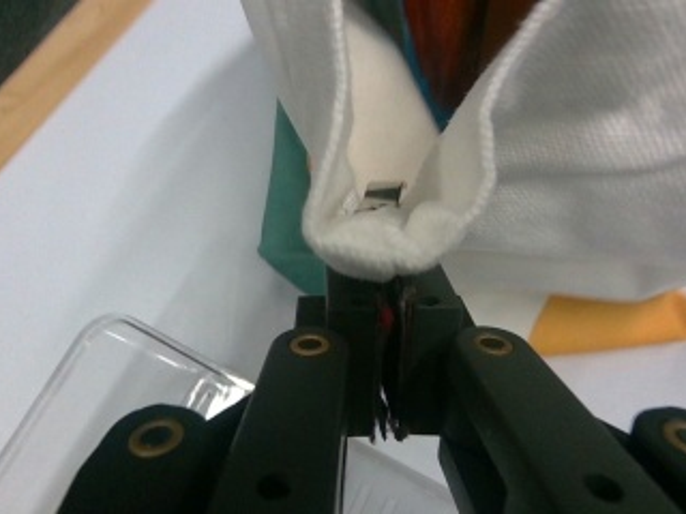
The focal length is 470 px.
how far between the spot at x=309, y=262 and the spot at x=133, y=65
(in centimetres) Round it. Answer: 19 cm
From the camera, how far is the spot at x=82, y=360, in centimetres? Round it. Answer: 21 cm
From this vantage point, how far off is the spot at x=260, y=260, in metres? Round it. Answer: 0.22 m
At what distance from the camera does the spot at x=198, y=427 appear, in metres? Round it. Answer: 0.06 m
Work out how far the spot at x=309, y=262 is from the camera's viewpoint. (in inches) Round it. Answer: 7 in
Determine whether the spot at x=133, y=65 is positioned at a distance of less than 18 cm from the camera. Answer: no
